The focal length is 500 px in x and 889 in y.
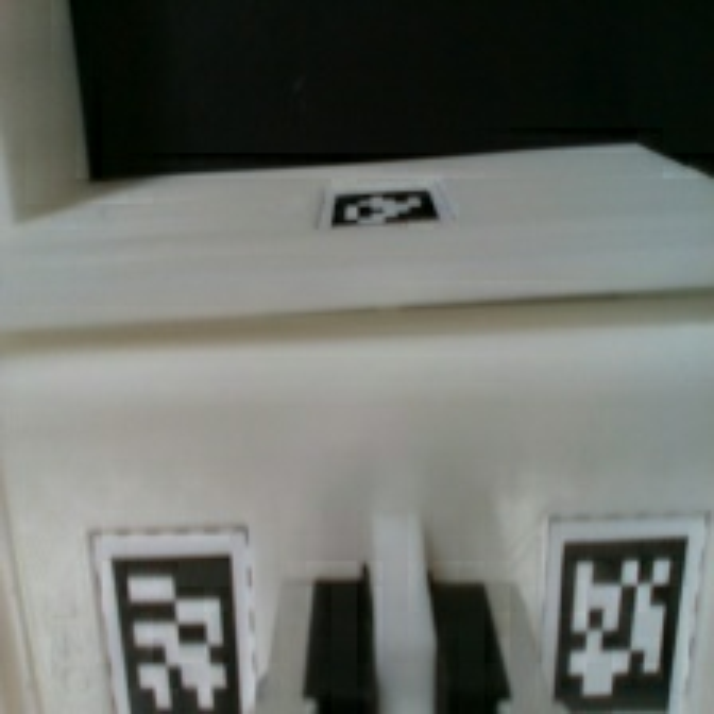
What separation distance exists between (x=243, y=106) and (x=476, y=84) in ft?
0.18

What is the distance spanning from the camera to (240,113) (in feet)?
0.40

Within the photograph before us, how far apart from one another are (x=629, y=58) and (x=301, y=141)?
3.10 inches

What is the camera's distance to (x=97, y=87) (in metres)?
0.12

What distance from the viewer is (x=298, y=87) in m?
0.12

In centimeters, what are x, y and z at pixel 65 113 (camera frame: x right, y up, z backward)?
(-6.9, 3.1, -11.7)

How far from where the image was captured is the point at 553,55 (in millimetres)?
119

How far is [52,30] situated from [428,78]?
0.280ft

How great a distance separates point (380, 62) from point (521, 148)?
0.119ft

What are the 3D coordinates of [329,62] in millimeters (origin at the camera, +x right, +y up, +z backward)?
(-8, 39, -119)

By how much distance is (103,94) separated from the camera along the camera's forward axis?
0.12 meters

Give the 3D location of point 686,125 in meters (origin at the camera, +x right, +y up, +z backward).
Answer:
(0.079, 0.031, -0.122)

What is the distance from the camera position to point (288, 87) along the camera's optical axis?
12.0 centimetres

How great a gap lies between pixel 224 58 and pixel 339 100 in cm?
2.8

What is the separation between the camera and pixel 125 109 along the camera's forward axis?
12.2 centimetres

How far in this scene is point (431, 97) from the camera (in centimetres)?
12.1

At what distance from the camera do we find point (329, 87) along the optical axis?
0.12 m
